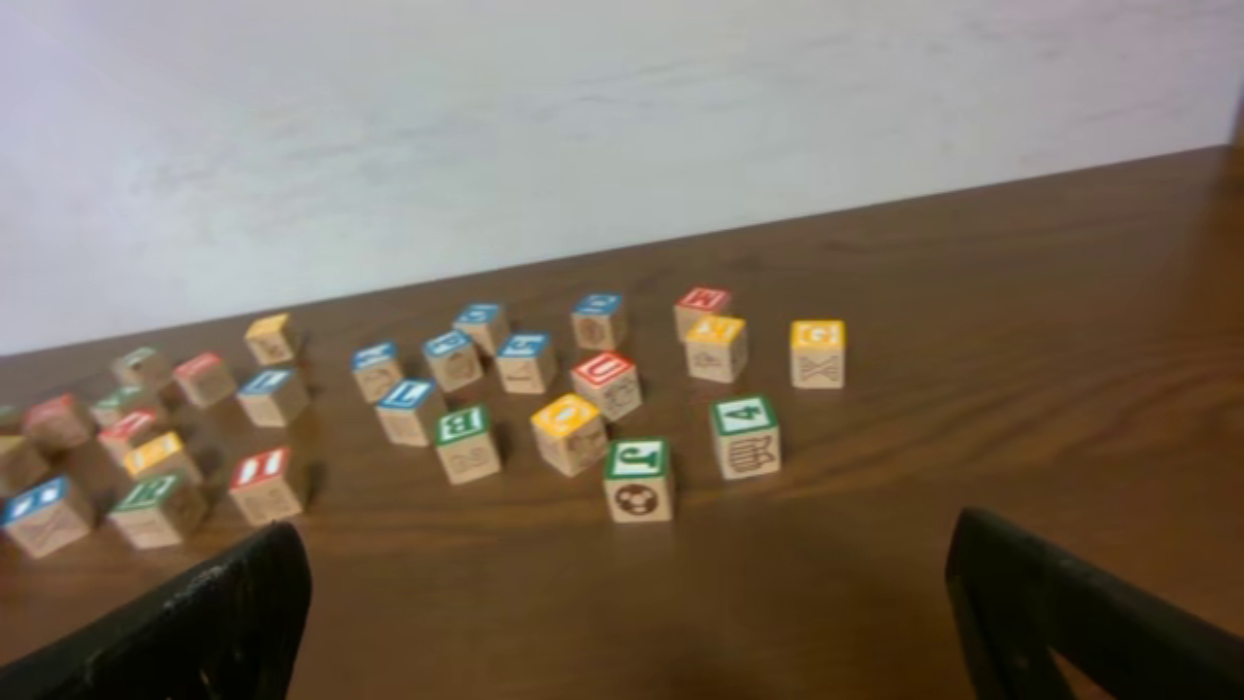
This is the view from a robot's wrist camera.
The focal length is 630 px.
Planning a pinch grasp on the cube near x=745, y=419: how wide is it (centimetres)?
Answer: ~3.2 cm
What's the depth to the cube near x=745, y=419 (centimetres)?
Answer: ~32.8 cm
